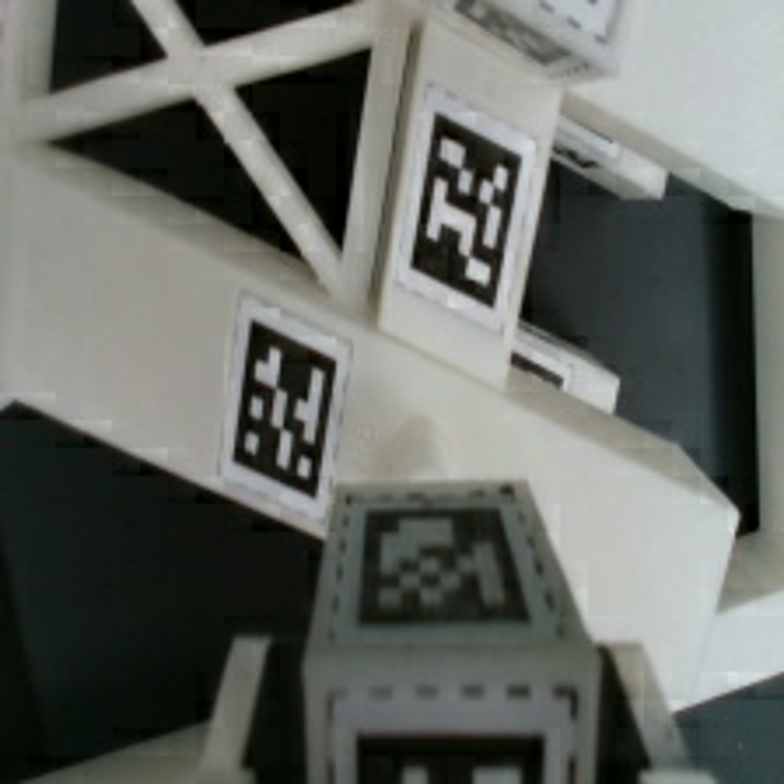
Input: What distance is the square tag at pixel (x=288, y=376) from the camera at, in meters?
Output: 0.134
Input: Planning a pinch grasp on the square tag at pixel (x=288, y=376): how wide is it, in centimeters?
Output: 2.7
